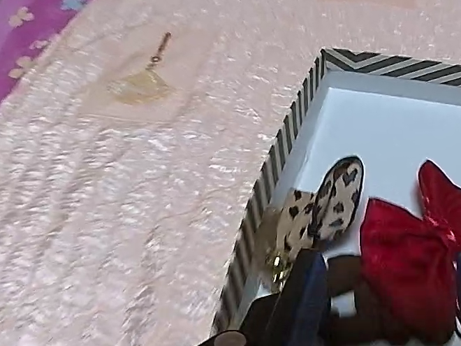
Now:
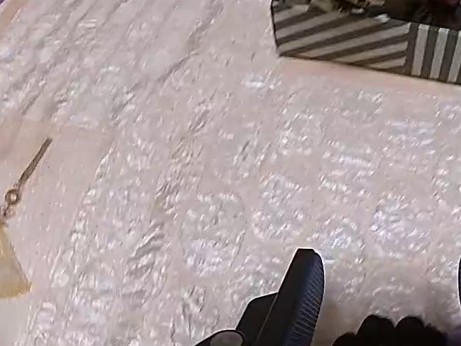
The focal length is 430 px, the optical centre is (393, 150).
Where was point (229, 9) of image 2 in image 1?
[164, 287]
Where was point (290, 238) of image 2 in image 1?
out of view
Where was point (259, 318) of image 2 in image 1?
on the gripper
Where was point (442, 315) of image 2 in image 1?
out of view
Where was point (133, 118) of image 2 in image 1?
out of view
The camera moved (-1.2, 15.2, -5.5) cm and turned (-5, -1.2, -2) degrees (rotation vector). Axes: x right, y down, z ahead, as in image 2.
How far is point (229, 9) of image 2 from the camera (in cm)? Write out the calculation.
In image 1: (164, 287)
Lens distortion: too large to triangulate
Depth by eye: about 27.2 cm
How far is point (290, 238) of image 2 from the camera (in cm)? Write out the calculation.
In image 1: out of view, so can't triangulate
Depth by eye: about 17.8 cm
